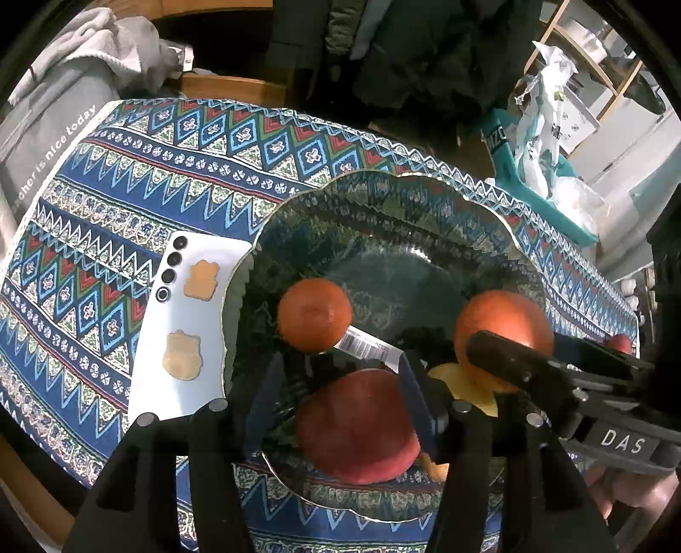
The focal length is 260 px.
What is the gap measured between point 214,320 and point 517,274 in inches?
9.48

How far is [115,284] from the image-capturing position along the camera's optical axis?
0.16m

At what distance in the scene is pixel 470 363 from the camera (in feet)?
0.41

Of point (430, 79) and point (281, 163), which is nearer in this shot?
point (281, 163)

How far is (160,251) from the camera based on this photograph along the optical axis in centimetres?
17.8

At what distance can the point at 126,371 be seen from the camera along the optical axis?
14.0 cm

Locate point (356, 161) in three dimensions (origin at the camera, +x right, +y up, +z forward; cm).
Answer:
(1.6, 11.9, 22.8)

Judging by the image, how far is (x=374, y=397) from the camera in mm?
117

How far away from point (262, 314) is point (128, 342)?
114 mm

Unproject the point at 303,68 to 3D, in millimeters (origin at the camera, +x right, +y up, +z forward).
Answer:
(-63, 391, 343)

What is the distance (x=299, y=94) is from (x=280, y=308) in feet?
2.10

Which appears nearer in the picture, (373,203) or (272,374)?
(272,374)

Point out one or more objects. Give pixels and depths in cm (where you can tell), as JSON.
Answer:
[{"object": "small tangerine", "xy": [315, 315], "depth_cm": 14.9}, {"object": "white phone", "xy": [187, 323], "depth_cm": 16.0}, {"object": "yellow pear", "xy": [464, 383]}, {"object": "red apple", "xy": [358, 430], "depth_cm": 11.0}, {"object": "dark glass plate", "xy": [383, 204]}, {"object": "teal bag", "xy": [541, 187], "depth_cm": 39.0}]

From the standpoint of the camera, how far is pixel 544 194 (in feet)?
1.30

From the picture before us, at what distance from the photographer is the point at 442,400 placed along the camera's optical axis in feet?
0.25

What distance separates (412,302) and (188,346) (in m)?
0.17

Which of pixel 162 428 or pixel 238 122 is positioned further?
pixel 238 122

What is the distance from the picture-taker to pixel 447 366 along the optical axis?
0.16m
